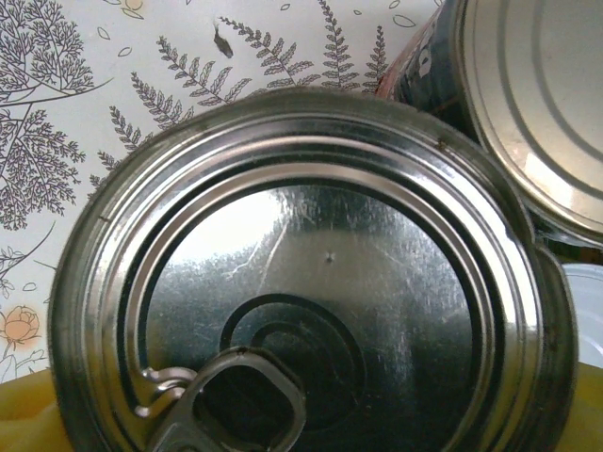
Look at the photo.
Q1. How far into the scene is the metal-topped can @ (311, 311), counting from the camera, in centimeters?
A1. Around 7.0 cm.

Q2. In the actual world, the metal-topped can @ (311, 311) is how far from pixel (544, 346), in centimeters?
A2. Roughly 4.1 cm in a straight line.

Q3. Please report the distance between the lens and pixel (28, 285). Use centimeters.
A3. About 17.6 cm from the camera.

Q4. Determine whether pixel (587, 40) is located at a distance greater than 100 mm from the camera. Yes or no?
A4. No

